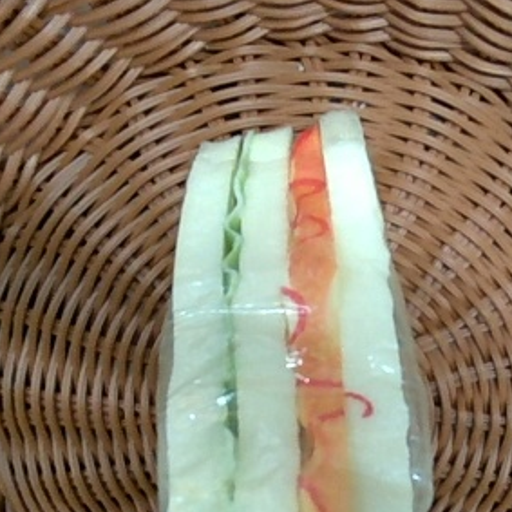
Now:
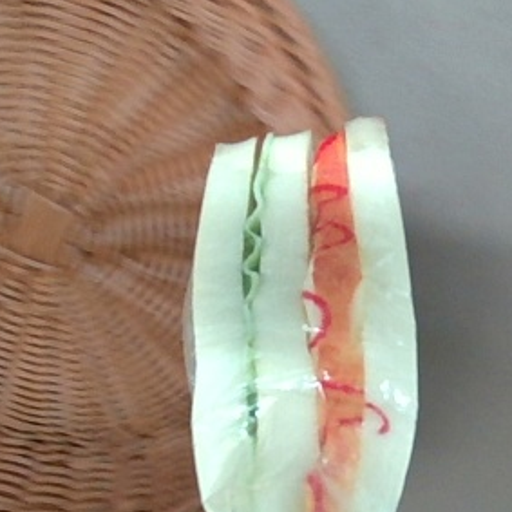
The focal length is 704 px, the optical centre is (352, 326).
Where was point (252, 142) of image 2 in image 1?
moved
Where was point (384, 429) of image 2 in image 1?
moved
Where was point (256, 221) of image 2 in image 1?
moved
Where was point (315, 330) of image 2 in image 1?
moved
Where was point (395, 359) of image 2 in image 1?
moved
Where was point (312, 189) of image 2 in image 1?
moved
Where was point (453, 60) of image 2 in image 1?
out of view
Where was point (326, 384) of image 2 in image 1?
moved
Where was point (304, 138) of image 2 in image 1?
moved
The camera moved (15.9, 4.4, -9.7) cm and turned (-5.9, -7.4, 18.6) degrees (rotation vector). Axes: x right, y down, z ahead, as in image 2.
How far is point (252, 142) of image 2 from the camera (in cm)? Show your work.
Match in image 1: it moved, so can't triangulate
Depth ≈ 17.0 cm
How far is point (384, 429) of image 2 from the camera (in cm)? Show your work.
Match in image 1: it moved, so can't triangulate
Depth ≈ 13.6 cm
